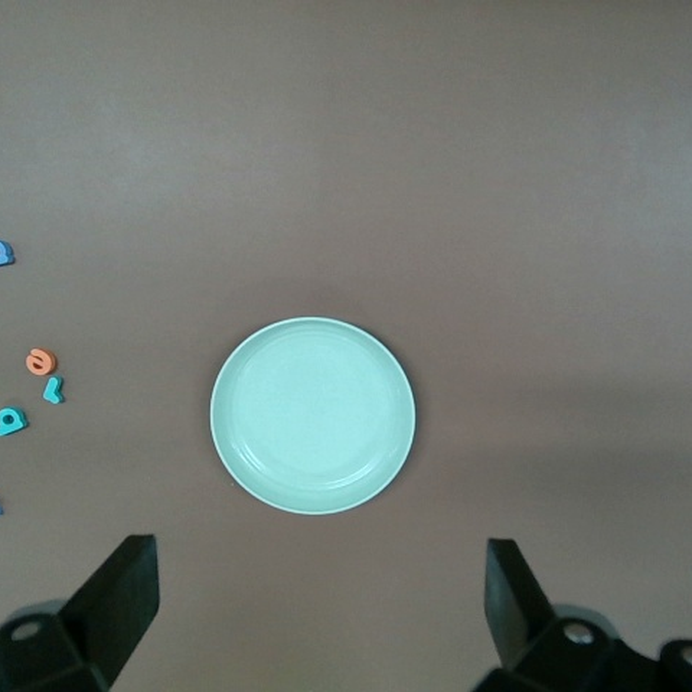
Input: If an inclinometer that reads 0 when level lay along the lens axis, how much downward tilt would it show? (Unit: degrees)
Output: 80°.
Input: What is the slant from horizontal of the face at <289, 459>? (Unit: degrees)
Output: 5°.
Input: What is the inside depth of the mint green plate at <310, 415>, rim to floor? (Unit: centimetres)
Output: 1.8 cm.
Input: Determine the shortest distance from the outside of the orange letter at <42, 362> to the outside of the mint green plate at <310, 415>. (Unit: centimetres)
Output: 16.6 cm.
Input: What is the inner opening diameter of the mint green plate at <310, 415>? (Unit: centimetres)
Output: 18.7 cm.
